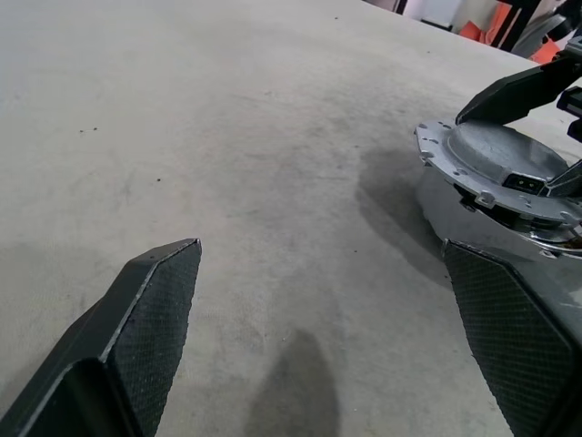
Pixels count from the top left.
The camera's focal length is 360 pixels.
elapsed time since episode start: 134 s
Between point x=179, y=338 and point x=526, y=217, which is nearer the lens?
point x=179, y=338

What's the spatial distance between point x=448, y=248 and point x=179, y=338? Measure in inches. Roughly is fine.
around 3 inches

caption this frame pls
A wrist camera view over a pale, scuffed surface, with black gripper fingers in the foreground and a shiny round metal part at the right.

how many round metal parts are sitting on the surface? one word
One

What's the distance from my viewpoint to point x=512, y=361? Measure in inches. Roughly is fine.
around 3 inches

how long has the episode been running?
134 s

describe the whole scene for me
Two dark textured gripper fingers come in from the bottom corners over a light grey, slightly stained surface. On the right is a round silver metal part with a notched rim, with black pieces touching or over it. Some orange and dark items are visible in the background at the top right.

